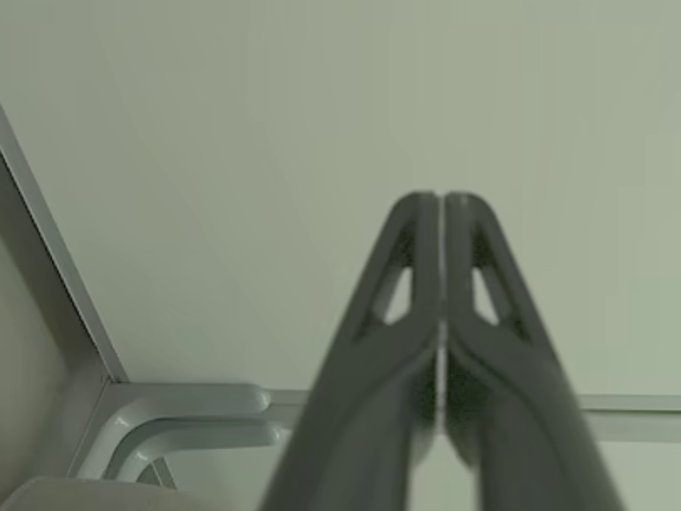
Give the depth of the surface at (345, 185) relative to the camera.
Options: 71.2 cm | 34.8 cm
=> 71.2 cm
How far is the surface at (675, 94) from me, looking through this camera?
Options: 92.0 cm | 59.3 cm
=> 59.3 cm
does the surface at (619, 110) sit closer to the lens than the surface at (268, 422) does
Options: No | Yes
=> Yes
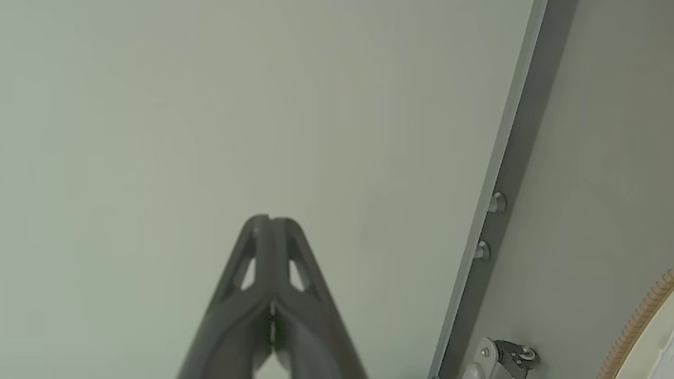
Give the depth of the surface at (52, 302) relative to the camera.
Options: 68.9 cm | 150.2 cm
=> 68.9 cm
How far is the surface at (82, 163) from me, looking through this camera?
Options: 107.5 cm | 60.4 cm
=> 60.4 cm
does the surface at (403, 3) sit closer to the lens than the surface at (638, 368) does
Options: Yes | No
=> No
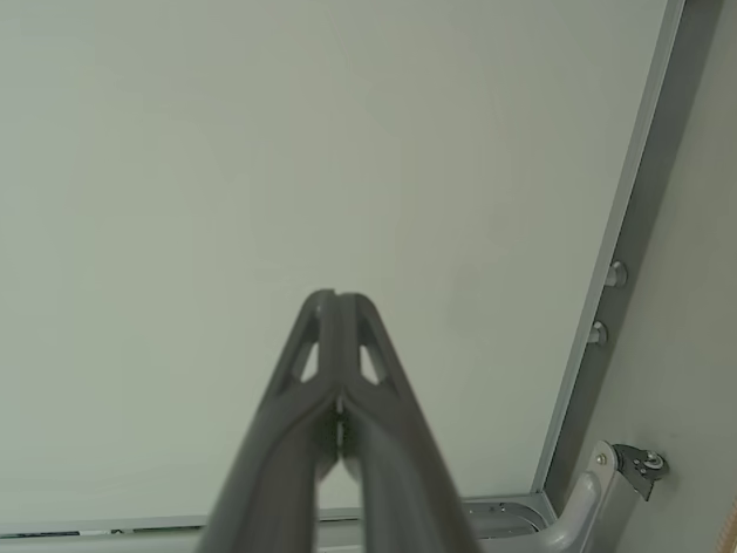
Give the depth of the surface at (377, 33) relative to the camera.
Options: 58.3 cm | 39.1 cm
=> 58.3 cm
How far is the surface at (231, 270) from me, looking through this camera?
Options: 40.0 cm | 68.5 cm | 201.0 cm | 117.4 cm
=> 68.5 cm
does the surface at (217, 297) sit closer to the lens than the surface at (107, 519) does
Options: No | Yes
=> Yes
